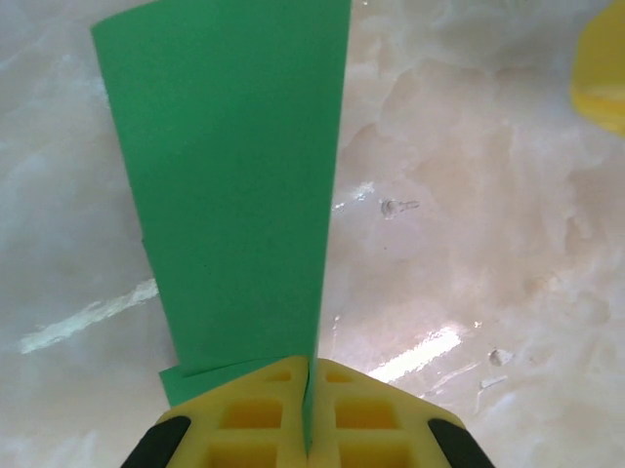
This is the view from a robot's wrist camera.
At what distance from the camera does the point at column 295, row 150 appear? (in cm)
13.3 centimetres
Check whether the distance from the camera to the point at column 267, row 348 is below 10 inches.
yes
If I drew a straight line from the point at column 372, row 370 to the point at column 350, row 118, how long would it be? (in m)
0.090 metres
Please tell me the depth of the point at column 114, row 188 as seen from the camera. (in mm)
123 millimetres
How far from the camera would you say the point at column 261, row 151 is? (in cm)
13.1 centimetres
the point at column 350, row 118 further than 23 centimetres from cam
no
